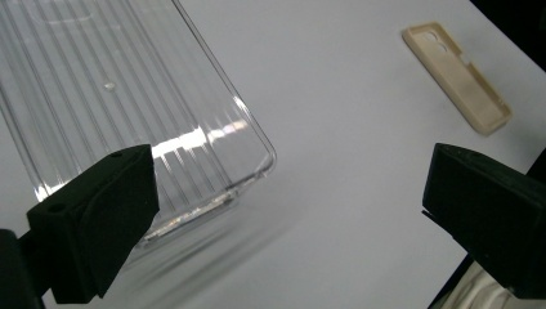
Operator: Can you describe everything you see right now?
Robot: I'm looking down at a pale, smooth surface with a clear, ridged plastic tray on the left and a beige phone case at the upper right. The two black fingers of my gripper are spread apart at the left and right edges of the view. Something pale and looped, perhaps a cable, is partly visible in the bottom right corner.
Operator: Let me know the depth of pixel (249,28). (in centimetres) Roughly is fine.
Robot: Approx. 29 cm.
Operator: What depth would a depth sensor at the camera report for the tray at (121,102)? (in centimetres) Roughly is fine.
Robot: Approx. 21 cm.
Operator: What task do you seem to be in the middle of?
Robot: I may be about to pick something up from the table, as my gripper is open and empty above it.
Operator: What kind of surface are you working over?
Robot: A plain white or light grey tabletop
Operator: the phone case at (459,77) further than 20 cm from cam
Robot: Yes.
